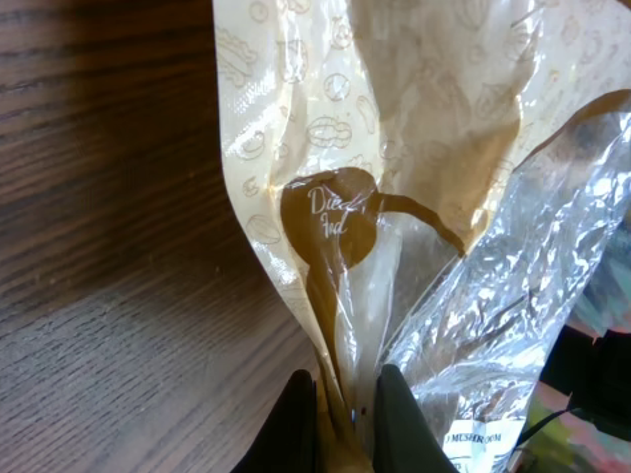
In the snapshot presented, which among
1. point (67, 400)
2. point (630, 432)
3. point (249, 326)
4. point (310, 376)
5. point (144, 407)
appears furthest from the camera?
point (630, 432)

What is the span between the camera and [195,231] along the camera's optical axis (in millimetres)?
140

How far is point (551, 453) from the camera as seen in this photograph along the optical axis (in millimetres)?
1319

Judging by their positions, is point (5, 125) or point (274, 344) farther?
point (274, 344)

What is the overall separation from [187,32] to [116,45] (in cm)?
1.9

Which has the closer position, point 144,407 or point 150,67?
point 150,67

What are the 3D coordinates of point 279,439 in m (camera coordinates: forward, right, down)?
(0.064, -0.005, 0.030)

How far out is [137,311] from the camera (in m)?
0.136

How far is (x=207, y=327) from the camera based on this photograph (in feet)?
0.522

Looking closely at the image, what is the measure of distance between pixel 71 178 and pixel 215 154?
41 mm

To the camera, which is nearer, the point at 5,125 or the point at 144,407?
the point at 5,125

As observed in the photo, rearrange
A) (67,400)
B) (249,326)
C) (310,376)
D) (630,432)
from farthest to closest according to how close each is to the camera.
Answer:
(630,432), (249,326), (67,400), (310,376)

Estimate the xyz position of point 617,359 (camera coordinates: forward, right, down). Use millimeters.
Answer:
(360, 262, 107)

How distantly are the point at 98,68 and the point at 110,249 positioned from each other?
4.7cm

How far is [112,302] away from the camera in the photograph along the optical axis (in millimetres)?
128

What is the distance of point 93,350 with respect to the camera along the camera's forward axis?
130mm

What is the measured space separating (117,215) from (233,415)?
111mm

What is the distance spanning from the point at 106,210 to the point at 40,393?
0.056 metres

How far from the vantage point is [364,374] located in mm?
79

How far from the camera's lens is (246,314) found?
0.171m

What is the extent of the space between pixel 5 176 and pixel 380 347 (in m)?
0.090

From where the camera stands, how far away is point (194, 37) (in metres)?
0.116

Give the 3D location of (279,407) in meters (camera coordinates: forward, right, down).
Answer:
(0.075, -0.006, 0.030)
